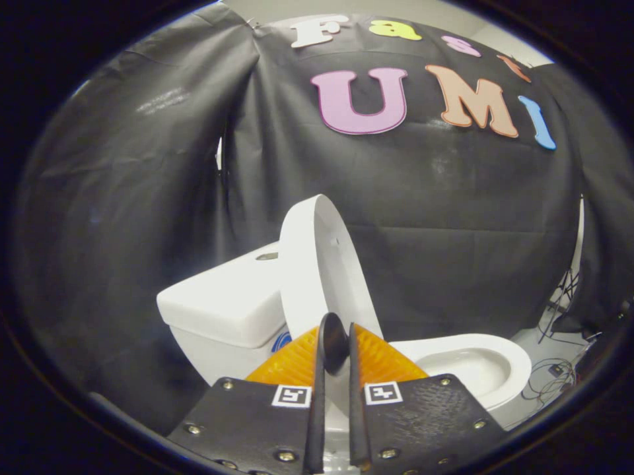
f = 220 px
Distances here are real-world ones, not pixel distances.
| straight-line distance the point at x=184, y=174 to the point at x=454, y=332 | 42 inches |
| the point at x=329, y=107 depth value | 23 inches |
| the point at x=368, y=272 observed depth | 26 inches |
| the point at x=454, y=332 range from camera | 25 inches |
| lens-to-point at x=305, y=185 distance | 26 inches |
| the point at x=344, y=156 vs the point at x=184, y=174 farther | the point at x=344, y=156 |
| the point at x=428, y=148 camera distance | 21 inches |
